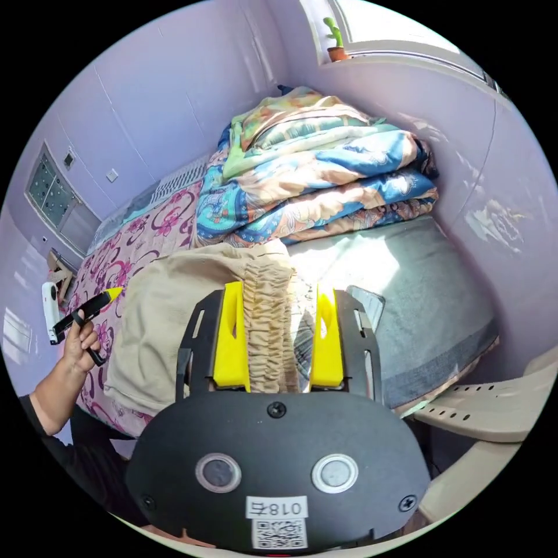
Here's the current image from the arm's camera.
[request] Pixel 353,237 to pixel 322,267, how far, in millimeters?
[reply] 99 mm.
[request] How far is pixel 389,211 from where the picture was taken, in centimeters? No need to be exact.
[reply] 29 cm.
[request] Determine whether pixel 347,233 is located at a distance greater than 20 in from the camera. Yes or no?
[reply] No.
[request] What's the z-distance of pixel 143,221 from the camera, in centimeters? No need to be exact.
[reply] 60 cm.
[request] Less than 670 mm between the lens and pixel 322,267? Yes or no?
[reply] Yes.
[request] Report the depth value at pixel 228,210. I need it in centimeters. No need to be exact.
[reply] 29 cm.
